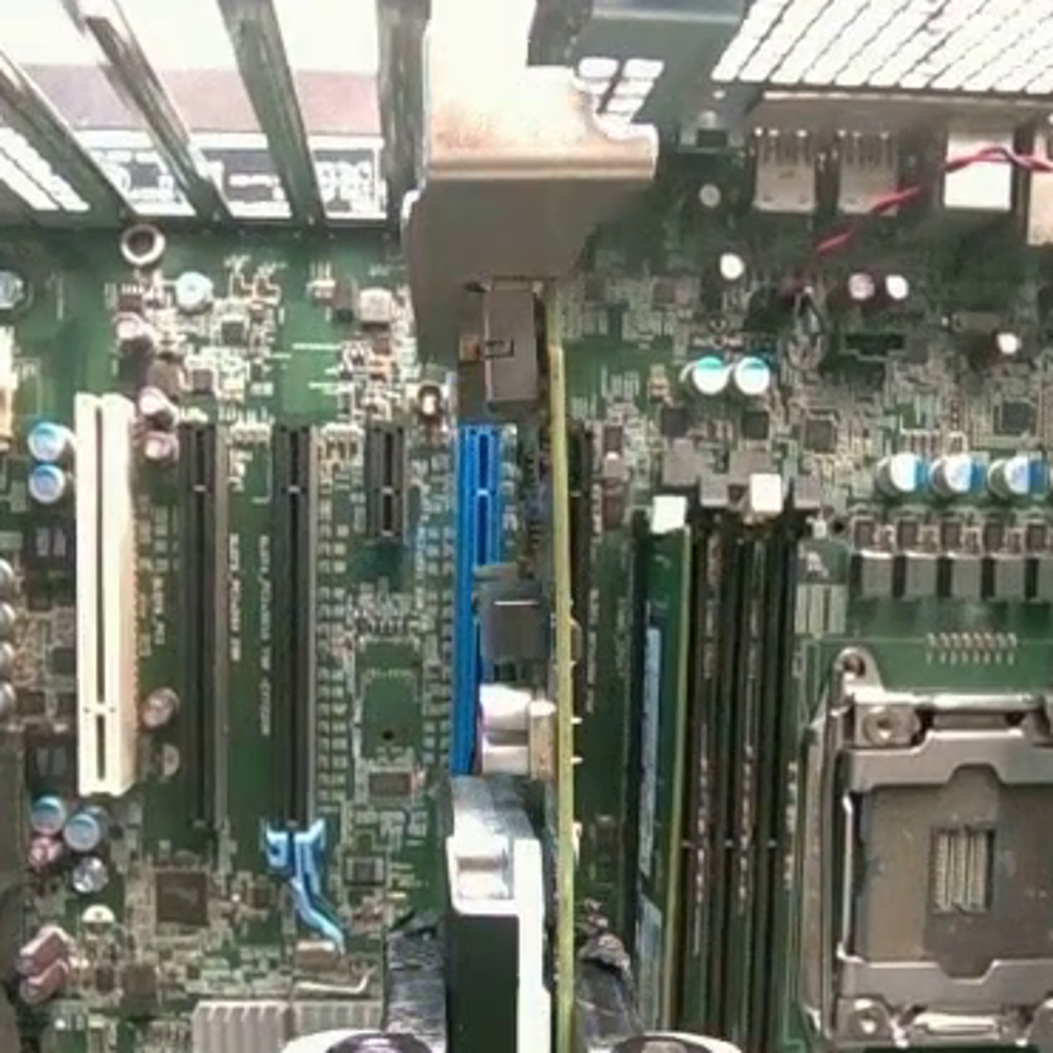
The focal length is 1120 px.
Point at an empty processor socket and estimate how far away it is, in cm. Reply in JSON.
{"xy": [960, 867], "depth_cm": 26.1}
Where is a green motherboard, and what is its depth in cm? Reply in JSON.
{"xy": [353, 699], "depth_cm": 25.5}
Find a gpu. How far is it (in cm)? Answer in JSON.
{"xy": [495, 977], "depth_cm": 12.2}
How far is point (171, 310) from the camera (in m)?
0.248
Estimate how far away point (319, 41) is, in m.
0.155
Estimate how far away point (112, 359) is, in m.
0.248
